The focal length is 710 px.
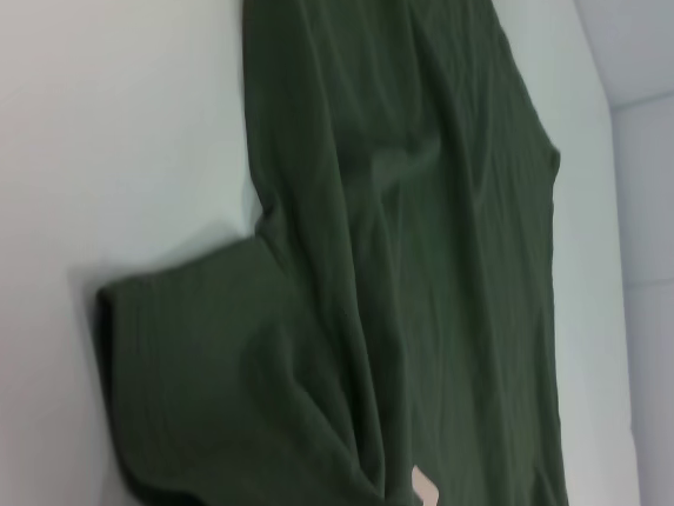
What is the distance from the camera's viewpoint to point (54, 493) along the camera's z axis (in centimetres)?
18.1

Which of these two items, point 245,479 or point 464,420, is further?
point 464,420

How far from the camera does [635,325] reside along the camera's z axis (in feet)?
3.489

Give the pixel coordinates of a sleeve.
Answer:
[213,366]

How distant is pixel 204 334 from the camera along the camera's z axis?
22.9 cm

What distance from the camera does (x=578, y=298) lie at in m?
0.793

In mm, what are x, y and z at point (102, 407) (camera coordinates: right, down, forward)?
(-65, 43, 199)

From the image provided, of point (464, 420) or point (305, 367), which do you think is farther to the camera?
point (464, 420)

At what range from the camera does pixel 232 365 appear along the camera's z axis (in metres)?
0.237

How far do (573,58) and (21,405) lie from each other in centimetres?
95.9

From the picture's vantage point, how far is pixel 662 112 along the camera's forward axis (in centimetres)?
118.7

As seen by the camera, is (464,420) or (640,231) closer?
(464,420)

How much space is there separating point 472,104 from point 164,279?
1.273 ft

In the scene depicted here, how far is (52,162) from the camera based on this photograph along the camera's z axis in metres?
0.199

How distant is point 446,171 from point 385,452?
22.7 centimetres

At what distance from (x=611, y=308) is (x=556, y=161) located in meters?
0.300

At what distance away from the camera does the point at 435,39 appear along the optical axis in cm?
50.1

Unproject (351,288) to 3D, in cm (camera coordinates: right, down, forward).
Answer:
(0.6, 1.5, 29.0)
